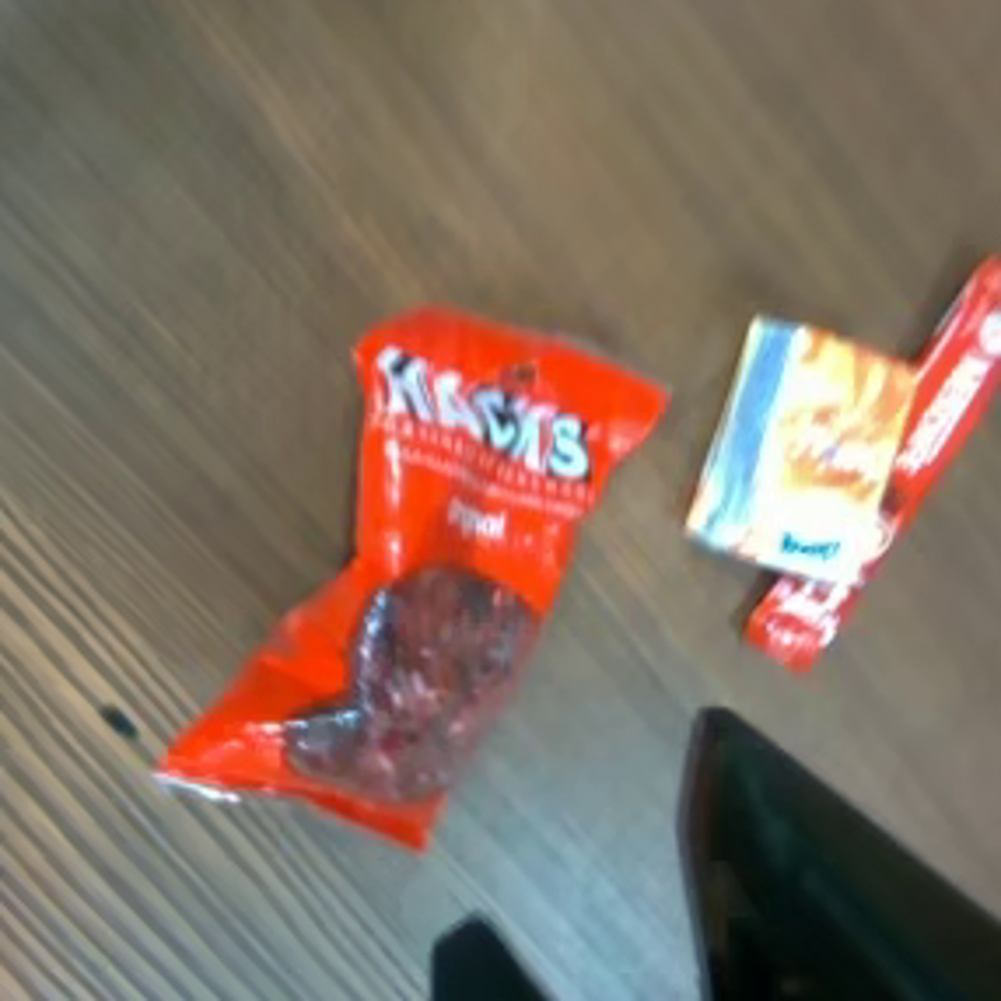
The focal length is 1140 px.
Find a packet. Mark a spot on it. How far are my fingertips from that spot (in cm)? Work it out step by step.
Where the fingertips would meet: pixel (326, 775), depth ≈ 9.5 cm
Packet: pixel (348, 722), depth ≈ 29.9 cm
Ahead = object depth − fingertip depth = 29.9 − 9.5 = 20.4 cm
Right of the fingertips ≈ 0.4 cm
Down from the fingertips ≈ 5.8 cm
Straight-line distance = √(ahead² + right² + down²) = √(20.4² + 0.4² + 5.8²) = 21.2 cm
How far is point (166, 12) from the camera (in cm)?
32.1
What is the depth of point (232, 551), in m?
0.34
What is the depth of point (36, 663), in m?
0.33
